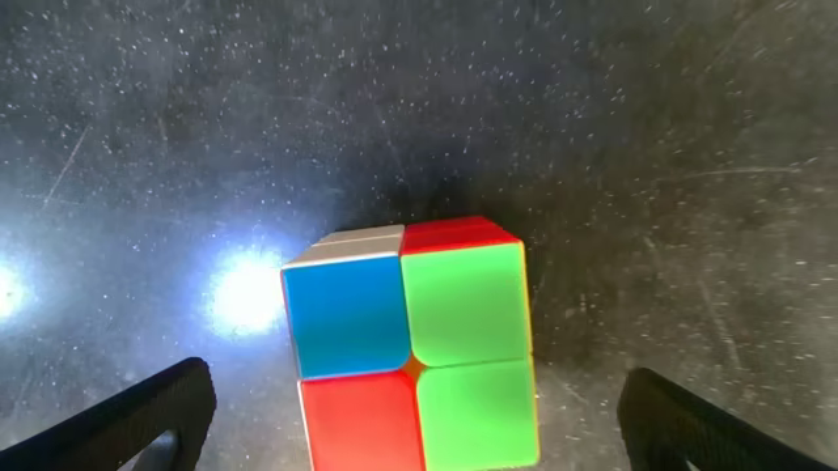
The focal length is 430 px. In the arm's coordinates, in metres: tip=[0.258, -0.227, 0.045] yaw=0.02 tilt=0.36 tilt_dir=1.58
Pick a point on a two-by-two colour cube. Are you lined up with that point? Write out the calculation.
Two-by-two colour cube: at (409, 352)
Spot straight below the gripper: (417, 371)
Error right in the picture: about -0.002 m
Error up in the picture: about 0.009 m
Picture right, in the arm's axes = (cos(yaw), sin(yaw)) = (cos(0.02), sin(0.02)) = (1.000, 0.020)
Picture up, in the arm's axes = (-sin(yaw), cos(yaw)) = (-0.020, 1.000)
Move = error right * picture right + error up * picture up = -0.002 * (1.000, 0.020) + 0.009 * (-0.020, 1.000) = (-0.002, 0.009) m
New position = tip + move = (0.258, -0.227) + (-0.002, 0.009) = (0.256, -0.218) m
Length of the move = sqrt((-0.002)^2 + 0.009^2) = 0.009 m
Lined up (within 0.02 m)? 0.009 < 0.02, so yes
